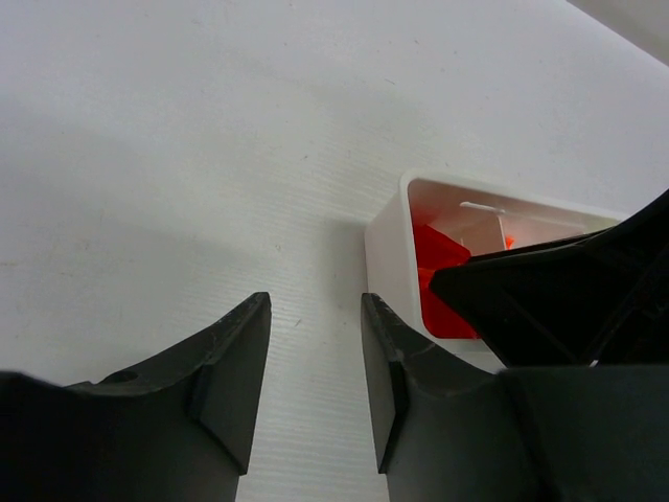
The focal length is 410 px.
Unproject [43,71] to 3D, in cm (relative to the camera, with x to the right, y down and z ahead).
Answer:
(-15.8, -10.0, 21.8)

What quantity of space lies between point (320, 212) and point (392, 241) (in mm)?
62

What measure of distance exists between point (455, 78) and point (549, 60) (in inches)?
6.46

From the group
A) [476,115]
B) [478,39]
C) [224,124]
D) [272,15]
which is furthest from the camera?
[478,39]

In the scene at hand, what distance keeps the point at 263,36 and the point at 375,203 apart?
0.474ft

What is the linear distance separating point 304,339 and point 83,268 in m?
0.117

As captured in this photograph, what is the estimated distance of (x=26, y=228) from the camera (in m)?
0.191

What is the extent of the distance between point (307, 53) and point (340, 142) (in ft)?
0.249

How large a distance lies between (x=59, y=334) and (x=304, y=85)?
8.52 inches

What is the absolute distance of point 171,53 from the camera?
0.254 m

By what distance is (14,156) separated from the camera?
7.83 inches

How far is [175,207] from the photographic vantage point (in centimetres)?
22.4

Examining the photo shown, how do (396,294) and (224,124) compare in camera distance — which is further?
(224,124)

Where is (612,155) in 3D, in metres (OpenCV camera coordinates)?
(0.297, -0.110, 0.438)

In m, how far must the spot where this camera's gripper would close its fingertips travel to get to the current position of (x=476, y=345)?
0.093

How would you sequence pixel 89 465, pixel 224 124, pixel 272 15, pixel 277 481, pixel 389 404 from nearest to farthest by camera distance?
pixel 89 465 < pixel 389 404 < pixel 277 481 < pixel 224 124 < pixel 272 15

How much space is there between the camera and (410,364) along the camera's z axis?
0.269 ft

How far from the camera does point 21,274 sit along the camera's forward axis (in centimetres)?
18.4

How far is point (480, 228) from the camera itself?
0.277 m

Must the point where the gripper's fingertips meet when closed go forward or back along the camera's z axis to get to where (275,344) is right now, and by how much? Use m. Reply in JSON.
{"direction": "forward", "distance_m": 0.073}

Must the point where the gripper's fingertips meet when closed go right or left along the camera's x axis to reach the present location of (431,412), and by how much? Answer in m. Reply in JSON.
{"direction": "right", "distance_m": 0.017}

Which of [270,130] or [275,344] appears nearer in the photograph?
[275,344]

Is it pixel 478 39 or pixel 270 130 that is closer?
pixel 270 130

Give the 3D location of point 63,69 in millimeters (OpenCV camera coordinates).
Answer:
(-151, -103, 223)

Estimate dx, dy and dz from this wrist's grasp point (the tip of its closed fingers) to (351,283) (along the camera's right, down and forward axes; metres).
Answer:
(0.015, 0.000, 0.104)

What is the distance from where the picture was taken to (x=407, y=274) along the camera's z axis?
199mm

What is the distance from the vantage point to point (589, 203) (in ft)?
1.278
